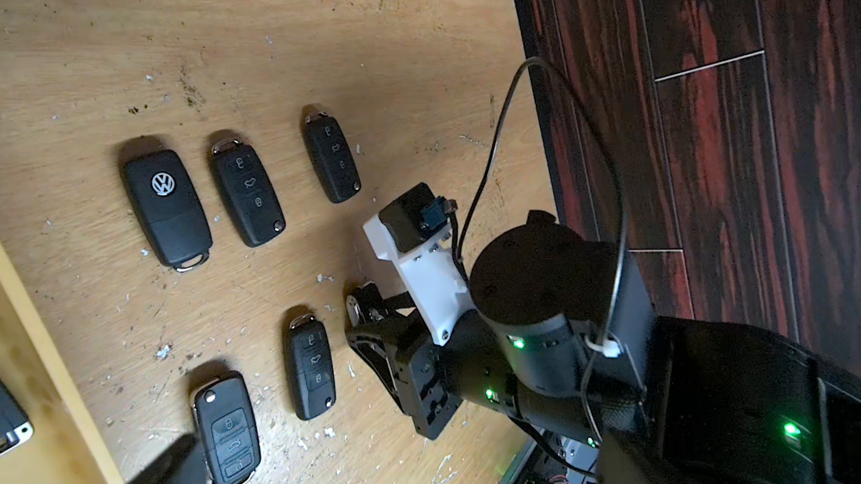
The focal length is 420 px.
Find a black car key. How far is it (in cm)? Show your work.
Location: (224, 414)
Endpoints: (214, 379), (242, 483)
Size in the image = √((242 − 214)² + (483 − 379)²) = 108 px
True size ≈ 6.8 cm
Distance = focal length × true size / size in the image = 420 × 6.8 / 108 = 26.4 cm
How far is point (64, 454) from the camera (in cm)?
21.7
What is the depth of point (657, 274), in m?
0.651
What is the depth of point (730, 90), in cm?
52.5
